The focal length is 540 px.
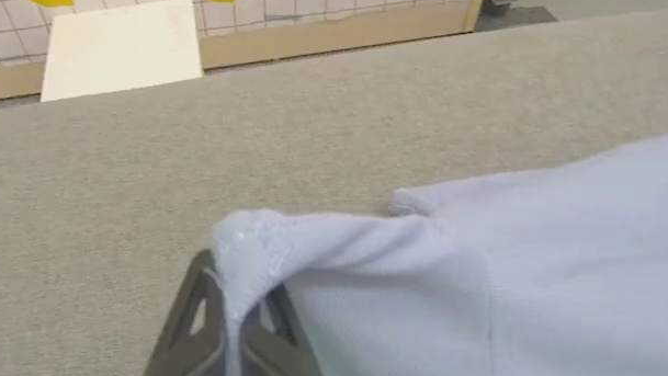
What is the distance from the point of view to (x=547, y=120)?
346 mm

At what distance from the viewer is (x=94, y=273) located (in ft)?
0.83

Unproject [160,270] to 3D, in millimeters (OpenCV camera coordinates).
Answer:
(-86, 41, 256)

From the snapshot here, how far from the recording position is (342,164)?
31.1 cm

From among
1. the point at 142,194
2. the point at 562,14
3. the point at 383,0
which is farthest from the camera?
the point at 562,14

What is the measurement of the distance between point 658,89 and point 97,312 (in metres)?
0.35

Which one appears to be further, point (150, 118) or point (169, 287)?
point (150, 118)

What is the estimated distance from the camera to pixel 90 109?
34.5 centimetres

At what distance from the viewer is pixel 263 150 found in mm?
317

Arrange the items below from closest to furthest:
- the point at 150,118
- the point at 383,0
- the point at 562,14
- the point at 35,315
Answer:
1. the point at 35,315
2. the point at 150,118
3. the point at 383,0
4. the point at 562,14

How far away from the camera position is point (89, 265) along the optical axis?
0.26 m

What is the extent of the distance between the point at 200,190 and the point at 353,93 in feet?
0.41

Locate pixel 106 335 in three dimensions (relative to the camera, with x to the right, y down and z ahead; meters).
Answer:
(-0.105, 0.069, 0.231)

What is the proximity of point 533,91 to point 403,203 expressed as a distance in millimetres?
145

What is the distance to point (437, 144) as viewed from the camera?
32.7 cm

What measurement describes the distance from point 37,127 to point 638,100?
0.38m

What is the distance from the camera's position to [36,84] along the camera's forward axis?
852 mm

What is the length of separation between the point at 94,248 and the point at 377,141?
0.564ft

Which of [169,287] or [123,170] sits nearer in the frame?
[169,287]

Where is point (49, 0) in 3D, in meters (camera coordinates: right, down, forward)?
(-0.422, -0.287, 0.750)

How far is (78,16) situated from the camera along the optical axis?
2.558 feet

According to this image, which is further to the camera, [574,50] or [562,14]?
[562,14]

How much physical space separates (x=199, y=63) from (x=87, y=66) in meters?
0.16
